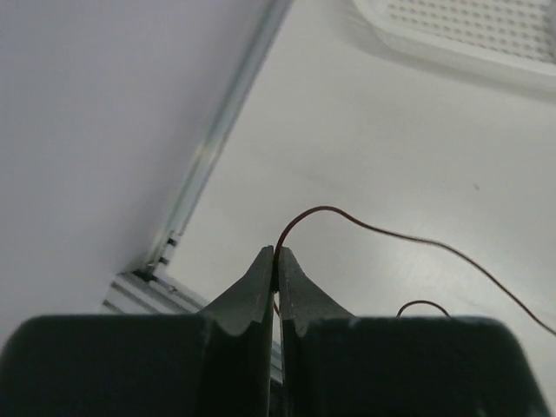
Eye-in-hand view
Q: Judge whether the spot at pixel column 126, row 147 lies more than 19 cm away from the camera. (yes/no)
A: Yes.
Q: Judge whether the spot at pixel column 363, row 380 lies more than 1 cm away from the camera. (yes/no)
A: Yes.
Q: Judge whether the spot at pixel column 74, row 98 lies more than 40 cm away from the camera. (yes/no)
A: No.
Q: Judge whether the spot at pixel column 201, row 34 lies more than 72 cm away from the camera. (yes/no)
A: No.
